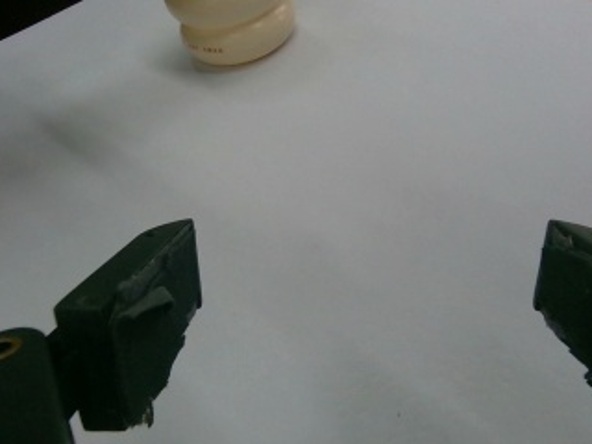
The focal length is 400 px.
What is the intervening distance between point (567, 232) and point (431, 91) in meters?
0.221

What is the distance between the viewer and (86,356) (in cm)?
6.6

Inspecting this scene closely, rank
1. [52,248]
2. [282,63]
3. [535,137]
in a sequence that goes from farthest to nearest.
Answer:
1. [282,63]
2. [52,248]
3. [535,137]

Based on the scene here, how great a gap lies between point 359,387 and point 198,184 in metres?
0.164

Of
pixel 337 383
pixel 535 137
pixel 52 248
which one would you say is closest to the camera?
pixel 337 383

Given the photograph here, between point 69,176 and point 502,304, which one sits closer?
point 502,304

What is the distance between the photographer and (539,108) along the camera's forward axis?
0.242 meters

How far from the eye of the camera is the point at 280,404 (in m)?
0.171

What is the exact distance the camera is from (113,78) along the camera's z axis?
1.256 ft

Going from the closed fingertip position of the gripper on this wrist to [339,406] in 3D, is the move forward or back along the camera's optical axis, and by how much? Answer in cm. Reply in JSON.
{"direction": "forward", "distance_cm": 5.4}

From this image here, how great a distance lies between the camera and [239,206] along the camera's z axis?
0.247m

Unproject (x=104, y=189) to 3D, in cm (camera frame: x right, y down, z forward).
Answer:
(-13.0, -2.2, 28.5)

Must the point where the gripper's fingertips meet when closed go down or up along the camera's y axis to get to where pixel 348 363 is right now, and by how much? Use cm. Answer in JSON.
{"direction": "down", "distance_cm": 5.6}

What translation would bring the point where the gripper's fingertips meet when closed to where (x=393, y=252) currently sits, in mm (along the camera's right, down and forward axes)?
(32, 9, 92)

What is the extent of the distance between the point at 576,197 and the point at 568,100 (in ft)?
0.268

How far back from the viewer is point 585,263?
0.235 feet

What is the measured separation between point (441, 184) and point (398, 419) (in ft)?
0.418

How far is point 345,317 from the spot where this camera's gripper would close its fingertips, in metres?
0.086

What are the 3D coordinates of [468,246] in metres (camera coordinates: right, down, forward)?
(0.087, 0.013, 0.195)

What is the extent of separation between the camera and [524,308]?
0.560 ft

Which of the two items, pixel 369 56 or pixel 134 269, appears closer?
pixel 134 269

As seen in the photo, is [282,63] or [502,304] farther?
[282,63]

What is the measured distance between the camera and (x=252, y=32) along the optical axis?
32.6 centimetres

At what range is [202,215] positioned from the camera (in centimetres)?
25.0

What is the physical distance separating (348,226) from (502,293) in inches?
3.30

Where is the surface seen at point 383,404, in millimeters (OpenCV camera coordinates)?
(36, 74, 161)

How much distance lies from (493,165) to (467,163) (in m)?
0.014
